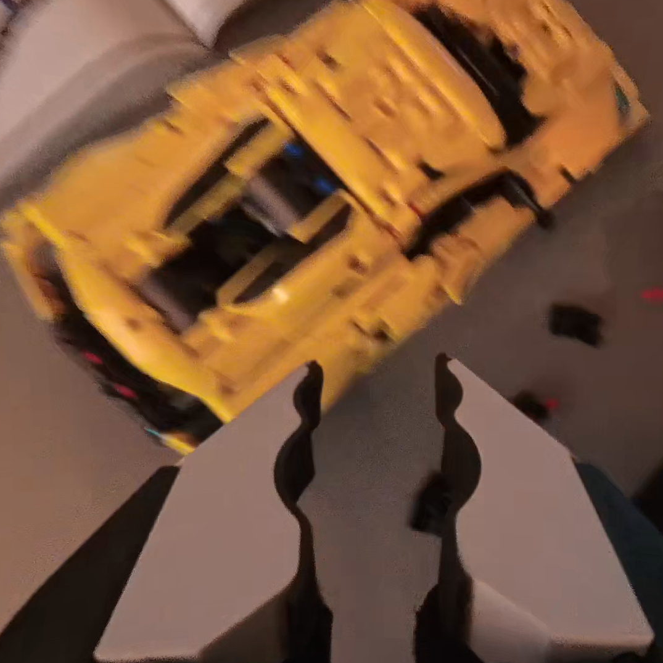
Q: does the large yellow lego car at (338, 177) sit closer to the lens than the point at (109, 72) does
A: yep
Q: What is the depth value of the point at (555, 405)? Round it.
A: ~22 centimeters
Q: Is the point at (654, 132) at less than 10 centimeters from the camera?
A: nope
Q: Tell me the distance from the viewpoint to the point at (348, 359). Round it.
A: ~18 centimeters
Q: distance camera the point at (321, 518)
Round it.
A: ~20 centimeters
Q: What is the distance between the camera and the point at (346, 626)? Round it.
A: ~19 centimeters
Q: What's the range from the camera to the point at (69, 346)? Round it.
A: ~20 centimeters
